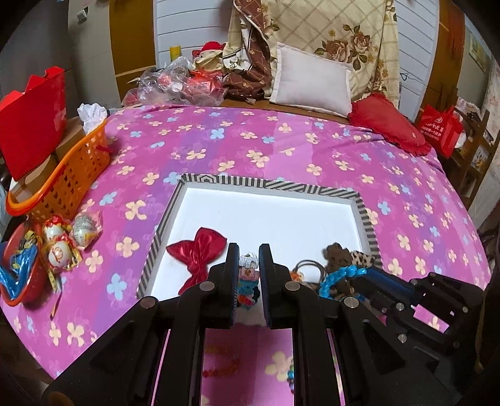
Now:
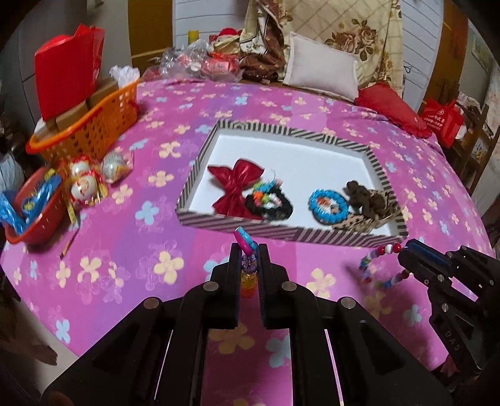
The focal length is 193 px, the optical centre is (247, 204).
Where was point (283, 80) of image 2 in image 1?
[269, 98]
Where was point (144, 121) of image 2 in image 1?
[117, 164]
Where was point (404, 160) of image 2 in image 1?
[400, 193]
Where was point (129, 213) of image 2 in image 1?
[101, 284]
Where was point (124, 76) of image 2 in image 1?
[90, 119]
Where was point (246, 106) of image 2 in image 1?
[223, 140]
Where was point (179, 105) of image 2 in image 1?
[151, 142]
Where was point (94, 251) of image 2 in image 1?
[77, 318]
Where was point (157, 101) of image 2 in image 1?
[131, 137]
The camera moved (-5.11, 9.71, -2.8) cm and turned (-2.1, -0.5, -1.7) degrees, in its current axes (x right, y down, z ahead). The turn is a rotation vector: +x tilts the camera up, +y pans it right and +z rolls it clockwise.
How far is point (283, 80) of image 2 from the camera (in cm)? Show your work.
Match in image 1: (269, 98)
Lens distortion: too large to triangulate
Depth: about 79.4 cm
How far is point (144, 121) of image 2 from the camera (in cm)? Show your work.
Match in image 1: (117, 164)
Lens distortion: too large to triangulate
Depth: about 43.1 cm
